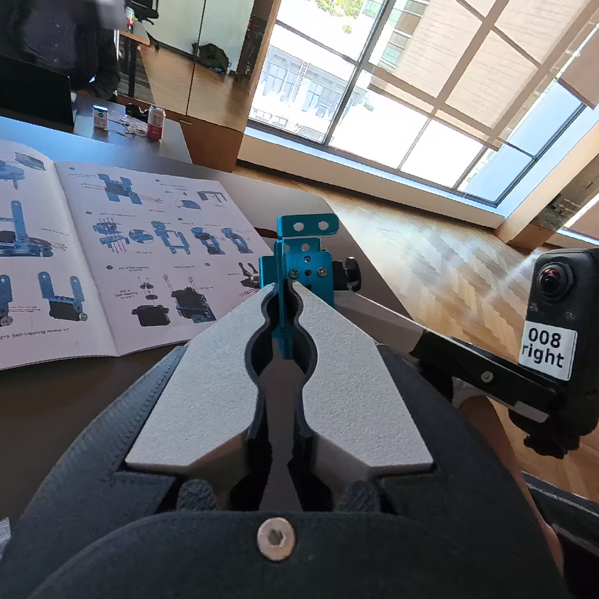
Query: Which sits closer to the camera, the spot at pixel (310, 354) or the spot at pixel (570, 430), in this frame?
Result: spot at pixel (310, 354)
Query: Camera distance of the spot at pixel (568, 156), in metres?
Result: 4.882
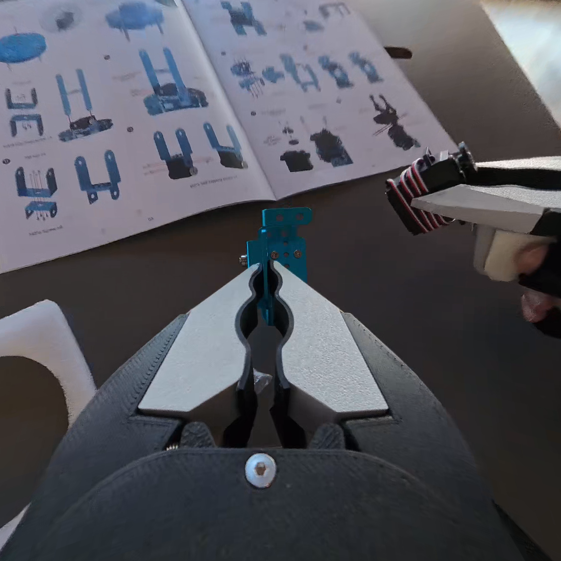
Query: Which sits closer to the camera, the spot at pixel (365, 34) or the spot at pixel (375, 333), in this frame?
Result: spot at pixel (375, 333)
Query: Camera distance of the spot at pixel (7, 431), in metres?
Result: 0.139
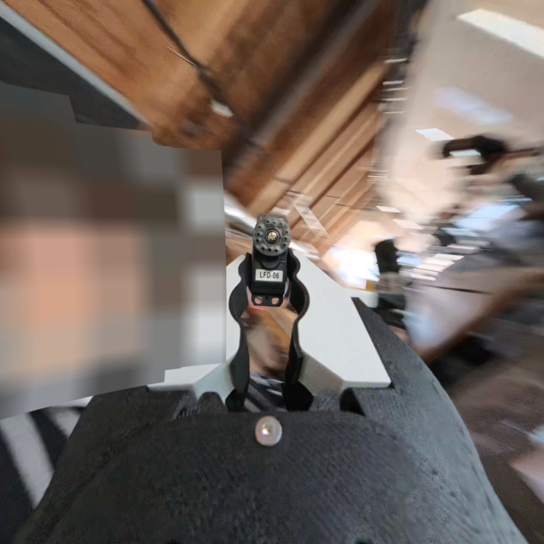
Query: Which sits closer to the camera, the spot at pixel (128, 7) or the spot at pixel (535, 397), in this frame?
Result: spot at pixel (535, 397)
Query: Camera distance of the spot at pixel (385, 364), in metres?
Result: 0.068
